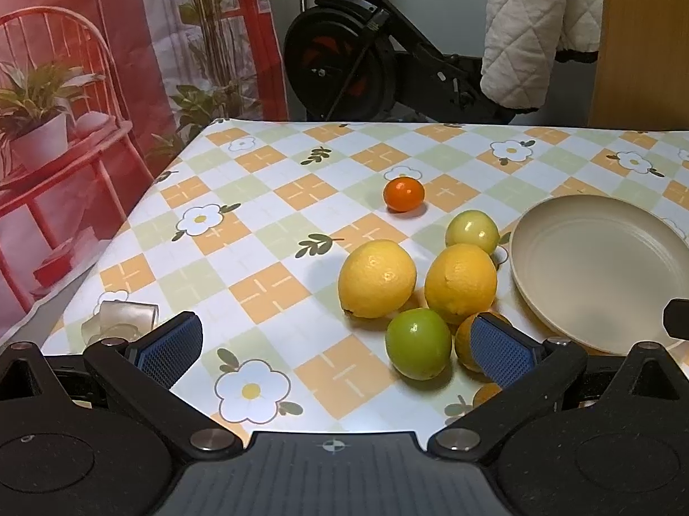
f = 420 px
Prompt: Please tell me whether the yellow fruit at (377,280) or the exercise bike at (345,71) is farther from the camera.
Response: The exercise bike

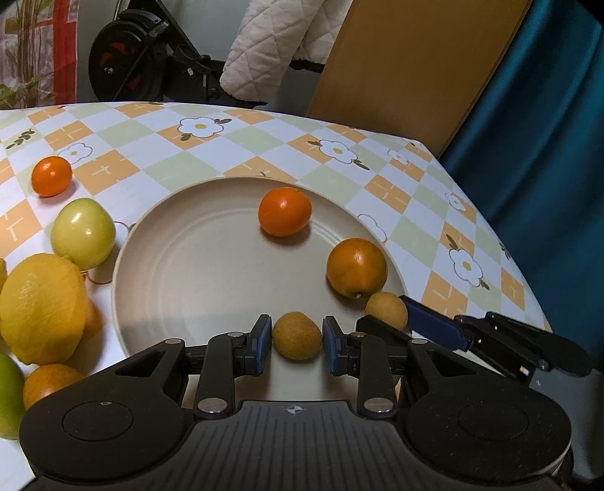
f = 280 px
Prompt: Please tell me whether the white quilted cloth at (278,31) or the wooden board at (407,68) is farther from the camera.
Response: The white quilted cloth

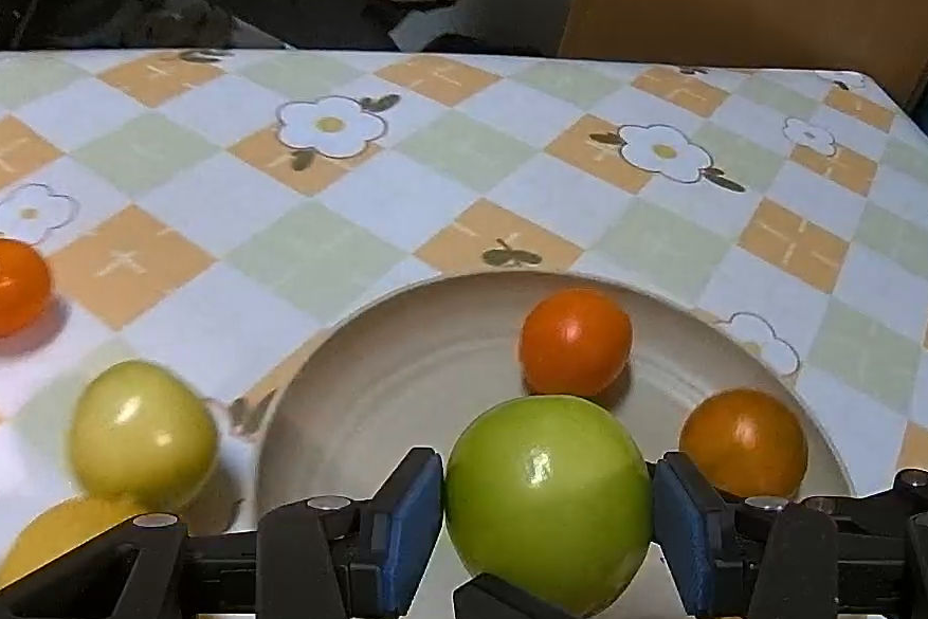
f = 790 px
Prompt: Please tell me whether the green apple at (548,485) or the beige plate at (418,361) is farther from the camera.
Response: The beige plate

